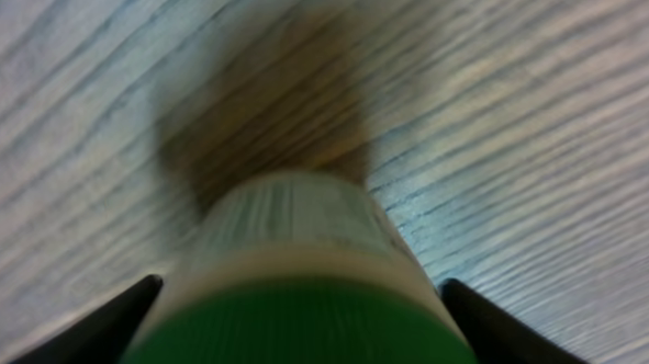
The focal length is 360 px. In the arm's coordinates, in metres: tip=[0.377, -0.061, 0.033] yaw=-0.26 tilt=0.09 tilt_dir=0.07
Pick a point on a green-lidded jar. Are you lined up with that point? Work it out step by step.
Green-lidded jar: pixel (299, 287)
Where the gripper would land: (302, 218)
Error right in the image: about -0.003 m
Error up in the image: about 0.024 m, after correcting for the viewing angle (in raw pixels, the point is below the landing spot)
Image right, in the arm's axes = (cos(yaw), sin(yaw)) = (cos(-0.26), sin(-0.26)) = (0.966, -0.257)
Image up, in the arm's axes = (-sin(yaw), cos(yaw)) = (0.257, 0.966)
Move = error right * image right + error up * image up = -0.003 * (0.966, -0.257) + 0.024 * (0.257, 0.966) = (0.003, 0.024) m
New position = tip + move = (0.377, -0.061) + (0.003, 0.024) = (0.380, -0.037) m
Length of the move = sqrt(0.003^2 + 0.024^2) = 0.024 m
Lined up (within 0.02 m)? 0.024 >= 0.02, so no
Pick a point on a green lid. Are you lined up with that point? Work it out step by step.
Green lid: pixel (299, 320)
Where the gripper would land: (302, 218)
Error right in the image: about -0.004 m
Error up in the image: about 0.024 m, after correcting for the viewing angle (in raw pixels, the point is below the landing spot)
Image right, in the arm's axes = (cos(yaw), sin(yaw)) = (cos(-0.26), sin(-0.26)) = (0.966, -0.257)
Image up, in the arm's axes = (-sin(yaw), cos(yaw)) = (0.257, 0.966)
Move = error right * image right + error up * image up = -0.004 * (0.966, -0.257) + 0.024 * (0.257, 0.966) = (0.002, 0.024) m
New position = tip + move = (0.377, -0.061) + (0.002, 0.024) = (0.379, -0.037) m
Length of the move = sqrt(0.002^2 + 0.024^2) = 0.024 m
Lined up (within 0.02 m)? 0.024 >= 0.02, so no
